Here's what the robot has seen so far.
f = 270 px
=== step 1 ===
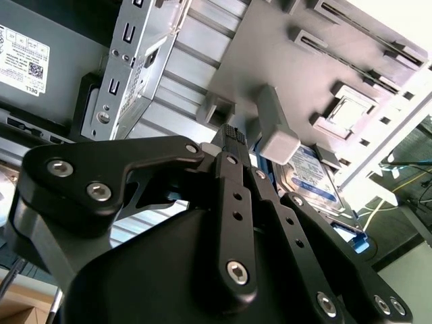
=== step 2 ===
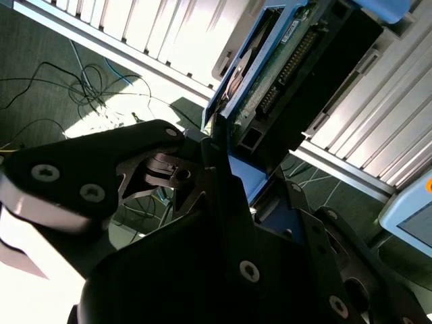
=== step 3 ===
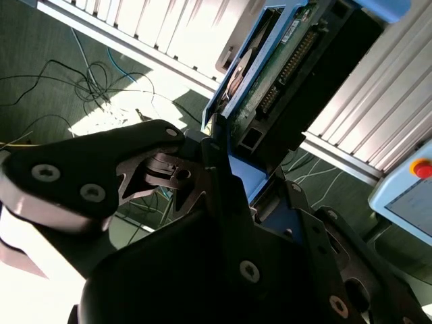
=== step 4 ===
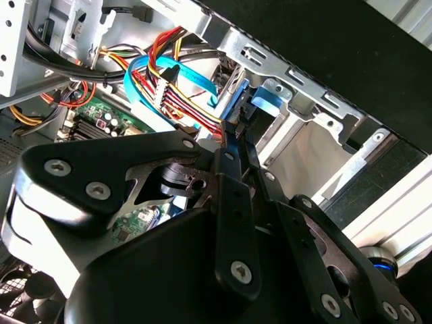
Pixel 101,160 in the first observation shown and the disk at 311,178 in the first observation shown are 27 cm apart.
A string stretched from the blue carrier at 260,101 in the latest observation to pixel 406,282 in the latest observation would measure 75 cm.
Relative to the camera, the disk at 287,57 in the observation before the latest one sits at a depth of 12 cm.
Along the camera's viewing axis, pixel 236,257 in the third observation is 7 cm out.
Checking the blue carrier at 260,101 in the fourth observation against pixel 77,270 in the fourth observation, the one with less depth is pixel 77,270 in the fourth observation.
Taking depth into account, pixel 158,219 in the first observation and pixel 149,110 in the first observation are 21 cm apart.
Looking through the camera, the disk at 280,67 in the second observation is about 12 cm away.
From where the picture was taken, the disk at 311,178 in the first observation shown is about 31 cm away.
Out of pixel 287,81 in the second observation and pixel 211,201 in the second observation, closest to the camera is pixel 211,201 in the second observation.
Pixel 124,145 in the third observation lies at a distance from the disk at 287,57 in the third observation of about 8 cm.
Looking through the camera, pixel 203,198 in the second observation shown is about 10 cm away.
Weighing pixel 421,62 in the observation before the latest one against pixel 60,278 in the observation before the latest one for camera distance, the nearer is pixel 60,278 in the observation before the latest one.
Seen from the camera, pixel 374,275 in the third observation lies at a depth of 10 cm.
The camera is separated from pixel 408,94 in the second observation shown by 43 cm.
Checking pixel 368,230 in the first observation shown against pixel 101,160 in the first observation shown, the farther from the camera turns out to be pixel 368,230 in the first observation shown.
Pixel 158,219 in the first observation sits 48 cm from the camera.
